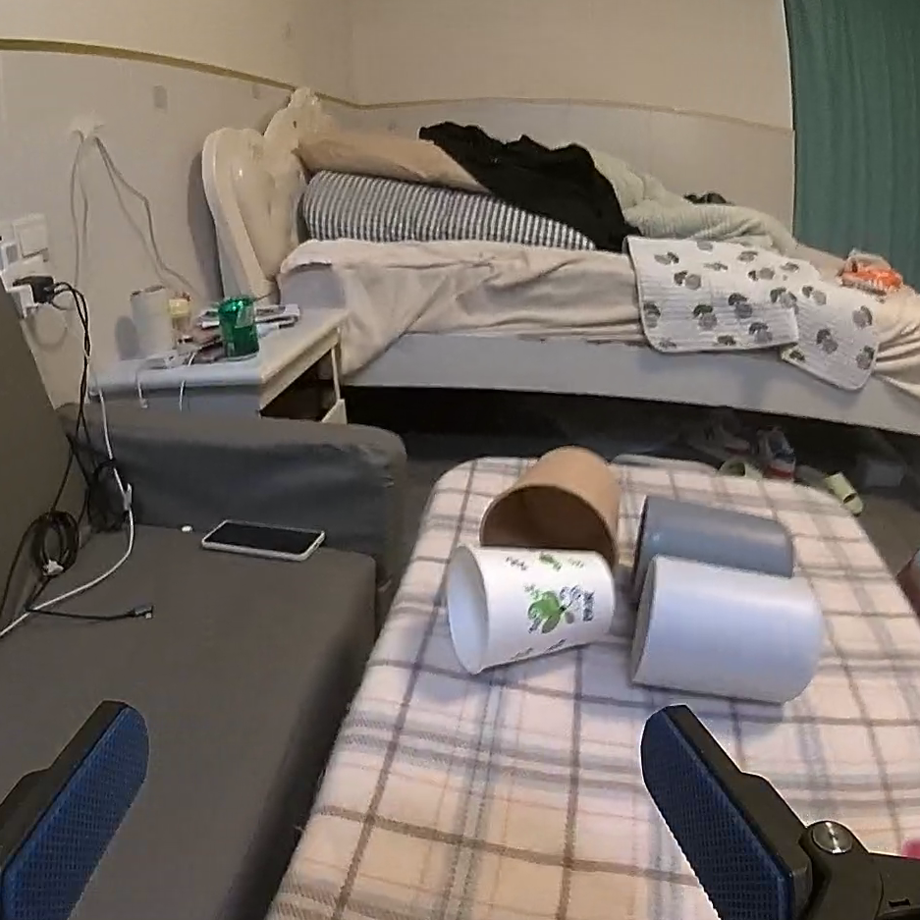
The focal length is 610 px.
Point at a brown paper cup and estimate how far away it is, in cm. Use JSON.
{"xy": [558, 500], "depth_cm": 37.0}
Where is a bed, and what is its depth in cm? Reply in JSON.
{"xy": [612, 308], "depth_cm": 128.6}
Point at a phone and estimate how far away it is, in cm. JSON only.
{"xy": [263, 541], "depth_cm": 82.1}
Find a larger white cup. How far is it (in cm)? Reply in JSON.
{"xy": [730, 642], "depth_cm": 27.0}
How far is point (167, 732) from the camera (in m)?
0.551
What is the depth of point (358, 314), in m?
1.414
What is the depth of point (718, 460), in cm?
151.6
